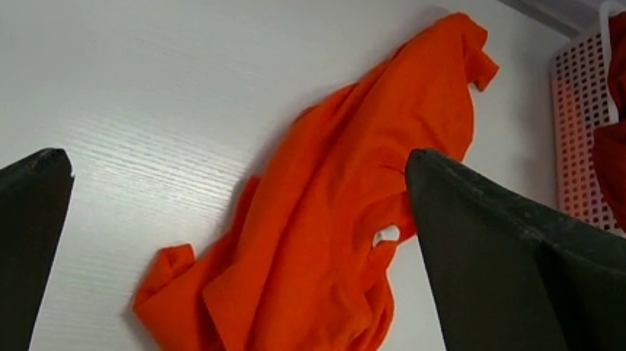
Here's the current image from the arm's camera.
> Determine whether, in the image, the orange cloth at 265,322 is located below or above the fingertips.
Below.
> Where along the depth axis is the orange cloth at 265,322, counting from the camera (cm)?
43.7cm.
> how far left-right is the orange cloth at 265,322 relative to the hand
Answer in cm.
1.1cm right.
